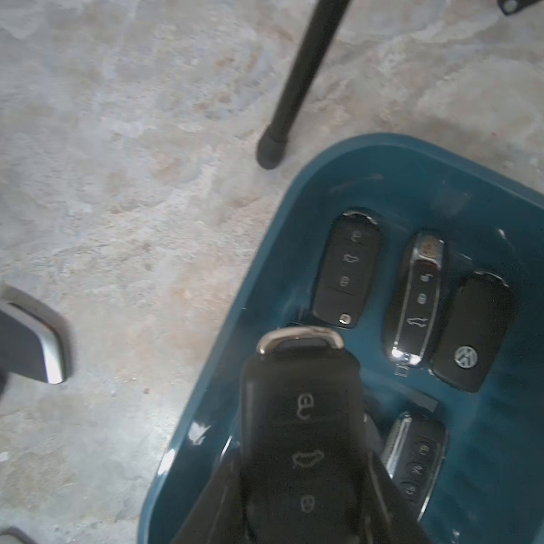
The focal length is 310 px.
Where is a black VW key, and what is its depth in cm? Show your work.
Location: (301, 395)
Endpoints: (240, 435), (364, 435)
Size in pixels = 364 - 240 = 124 px
Real size: about 3.4 cm
Distance = focal length * real size / size in pixels = 310 * 3.4 / 124 = 8.5 cm
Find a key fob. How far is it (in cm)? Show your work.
Location: (482, 307)
Endpoints: (450, 385), (496, 275)
Size in pixels = sqrt((496 - 450)^2 + (385 - 275)^2) = 119 px
Real size: about 6.9 cm
Distance = focal length * real size / size in pixels = 310 * 6.9 / 119 = 18.0 cm
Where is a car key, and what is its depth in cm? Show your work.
Location: (410, 314)
Endpoints: (396, 364), (434, 234)
Size in pixels = sqrt((434 - 396)^2 + (364 - 234)^2) = 135 px
Real size: about 7.8 cm
Distance = focal length * real size / size in pixels = 310 * 7.8 / 135 = 17.9 cm
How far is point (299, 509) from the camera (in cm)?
8.2
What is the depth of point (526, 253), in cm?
17.1
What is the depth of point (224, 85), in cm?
22.6
